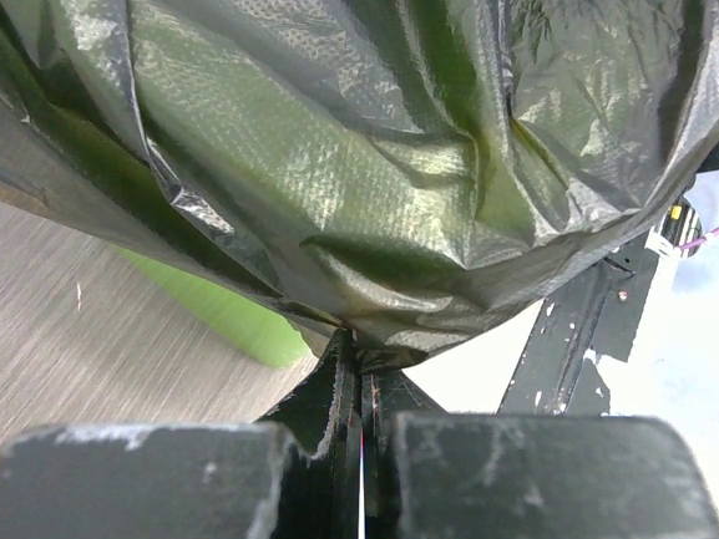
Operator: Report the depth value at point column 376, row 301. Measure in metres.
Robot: 0.102 m
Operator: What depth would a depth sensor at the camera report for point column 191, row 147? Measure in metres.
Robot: 0.093 m
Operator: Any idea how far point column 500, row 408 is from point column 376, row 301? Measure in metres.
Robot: 0.398 m
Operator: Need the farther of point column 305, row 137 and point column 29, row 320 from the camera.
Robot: Point column 29, row 320
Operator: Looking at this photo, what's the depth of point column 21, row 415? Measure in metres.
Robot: 0.380 m
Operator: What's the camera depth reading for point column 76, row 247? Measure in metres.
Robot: 0.434 m
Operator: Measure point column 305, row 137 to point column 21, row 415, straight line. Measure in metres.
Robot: 0.407 m
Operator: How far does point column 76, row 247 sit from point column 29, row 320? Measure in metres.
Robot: 0.072 m
